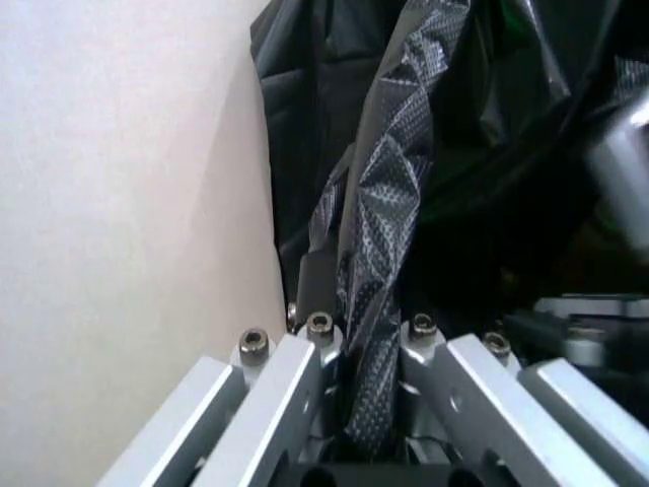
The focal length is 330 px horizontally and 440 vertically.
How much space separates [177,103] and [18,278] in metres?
0.205

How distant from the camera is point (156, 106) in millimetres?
333

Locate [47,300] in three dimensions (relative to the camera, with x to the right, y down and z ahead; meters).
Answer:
(-0.287, 0.042, 0.340)

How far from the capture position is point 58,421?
1.225ft

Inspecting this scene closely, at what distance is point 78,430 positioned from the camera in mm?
384

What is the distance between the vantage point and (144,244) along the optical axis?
0.361m

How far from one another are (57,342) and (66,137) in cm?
16.7

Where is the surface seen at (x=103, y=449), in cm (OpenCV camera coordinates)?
(-26.8, 18.7, 40.0)

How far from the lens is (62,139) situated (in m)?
0.312

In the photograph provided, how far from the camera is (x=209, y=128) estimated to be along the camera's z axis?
0.356 metres

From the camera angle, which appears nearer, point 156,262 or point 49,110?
point 49,110

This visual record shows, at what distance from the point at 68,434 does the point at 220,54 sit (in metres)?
0.370

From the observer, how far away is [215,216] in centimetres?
38.2

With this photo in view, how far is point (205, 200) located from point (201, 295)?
0.292ft

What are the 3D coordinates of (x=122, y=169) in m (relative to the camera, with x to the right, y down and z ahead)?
(-0.206, -0.059, 0.336)

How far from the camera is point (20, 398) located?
35.3 centimetres

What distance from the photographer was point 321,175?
1.127 ft

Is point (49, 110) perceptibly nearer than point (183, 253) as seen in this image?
Yes

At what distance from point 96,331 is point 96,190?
0.121 metres

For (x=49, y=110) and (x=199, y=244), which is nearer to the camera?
(x=49, y=110)

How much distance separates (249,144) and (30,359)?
290 millimetres
